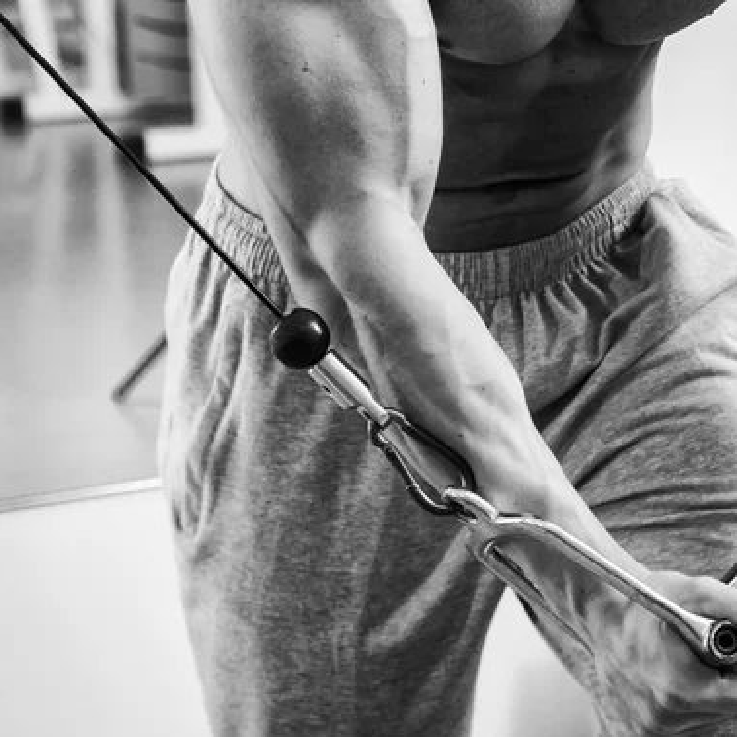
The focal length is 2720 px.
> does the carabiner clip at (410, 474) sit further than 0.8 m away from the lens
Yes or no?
Yes
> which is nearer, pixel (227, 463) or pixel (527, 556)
Pixel (527, 556)
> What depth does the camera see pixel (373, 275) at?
About 1.52 m
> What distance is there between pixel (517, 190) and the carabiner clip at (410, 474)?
About 0.36 m
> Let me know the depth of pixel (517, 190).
About 1.83 m
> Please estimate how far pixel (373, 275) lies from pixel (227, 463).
About 0.45 m
